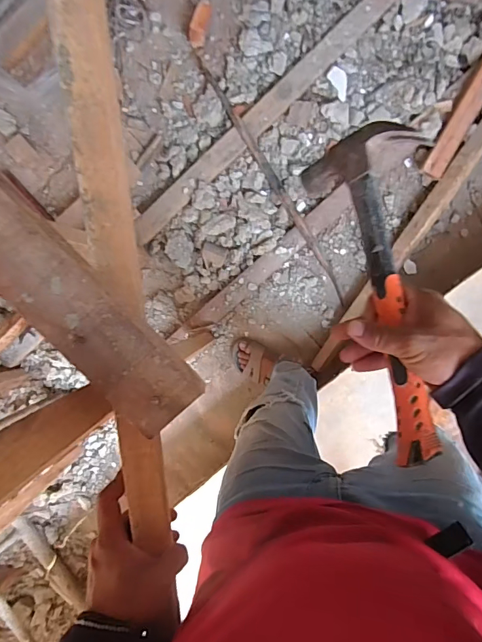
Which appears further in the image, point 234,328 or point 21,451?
point 234,328

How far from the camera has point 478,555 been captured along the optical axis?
403 millimetres

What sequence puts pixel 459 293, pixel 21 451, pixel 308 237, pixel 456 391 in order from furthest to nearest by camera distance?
1. pixel 308 237
2. pixel 459 293
3. pixel 456 391
4. pixel 21 451

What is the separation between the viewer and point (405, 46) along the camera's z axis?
111.8 cm

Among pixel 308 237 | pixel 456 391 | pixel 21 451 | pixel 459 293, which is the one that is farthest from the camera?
pixel 308 237

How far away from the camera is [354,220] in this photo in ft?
3.847

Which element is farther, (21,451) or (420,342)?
(420,342)

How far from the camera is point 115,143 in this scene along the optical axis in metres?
0.374

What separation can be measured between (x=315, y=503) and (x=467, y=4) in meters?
1.312

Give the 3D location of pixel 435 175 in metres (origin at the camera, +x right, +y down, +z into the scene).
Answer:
(0.509, -0.378, 1.116)

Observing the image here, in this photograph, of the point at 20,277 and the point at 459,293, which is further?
the point at 459,293

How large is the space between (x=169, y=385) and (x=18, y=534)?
1210mm

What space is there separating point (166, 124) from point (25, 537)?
1250 mm

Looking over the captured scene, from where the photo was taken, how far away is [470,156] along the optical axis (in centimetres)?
111.0

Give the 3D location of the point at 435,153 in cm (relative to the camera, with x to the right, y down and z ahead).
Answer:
(50.2, -42.7, 110.4)

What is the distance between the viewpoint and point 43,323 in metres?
0.334

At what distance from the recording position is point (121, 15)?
46.91 inches

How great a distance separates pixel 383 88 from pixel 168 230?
66.8 centimetres

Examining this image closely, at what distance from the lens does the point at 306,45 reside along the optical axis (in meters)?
1.153

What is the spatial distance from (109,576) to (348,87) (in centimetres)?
120.5

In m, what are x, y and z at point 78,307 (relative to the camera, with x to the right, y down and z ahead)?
(-0.124, -0.009, 0.332)

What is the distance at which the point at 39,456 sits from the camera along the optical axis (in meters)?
0.278

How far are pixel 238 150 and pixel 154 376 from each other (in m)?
0.964
